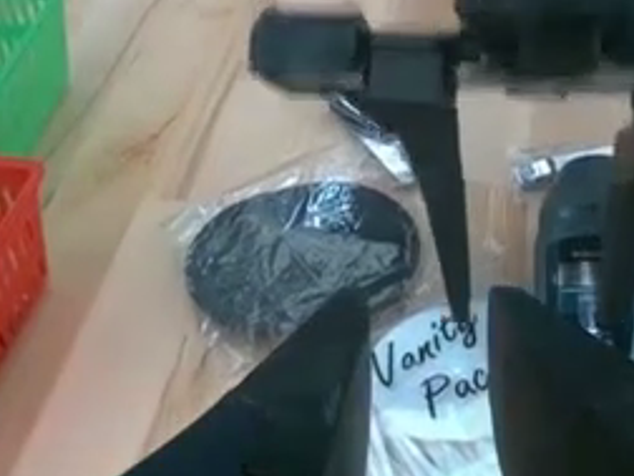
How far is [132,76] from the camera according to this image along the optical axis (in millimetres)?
449

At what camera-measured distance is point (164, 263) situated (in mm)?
359

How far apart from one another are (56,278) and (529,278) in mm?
201

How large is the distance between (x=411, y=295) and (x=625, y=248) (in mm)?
106

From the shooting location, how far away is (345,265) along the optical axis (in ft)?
1.11

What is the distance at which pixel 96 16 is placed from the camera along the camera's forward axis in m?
0.49

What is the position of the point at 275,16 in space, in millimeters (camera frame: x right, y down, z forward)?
(-12, -67, 244)

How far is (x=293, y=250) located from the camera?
0.34 meters

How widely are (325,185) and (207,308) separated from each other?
0.265 feet

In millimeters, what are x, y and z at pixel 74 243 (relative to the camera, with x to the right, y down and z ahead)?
(-108, 2, 372)

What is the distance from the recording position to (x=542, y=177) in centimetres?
36.6

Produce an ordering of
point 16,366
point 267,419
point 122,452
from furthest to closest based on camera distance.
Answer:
point 16,366
point 122,452
point 267,419

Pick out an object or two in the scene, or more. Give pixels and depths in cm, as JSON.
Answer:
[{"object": "dark grey round disc", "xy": [298, 253], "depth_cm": 34.2}]

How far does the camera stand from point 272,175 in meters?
0.39

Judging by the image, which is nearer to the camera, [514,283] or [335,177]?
[514,283]

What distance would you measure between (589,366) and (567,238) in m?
0.23

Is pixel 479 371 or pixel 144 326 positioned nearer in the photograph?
pixel 479 371

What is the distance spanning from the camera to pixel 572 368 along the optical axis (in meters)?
0.08
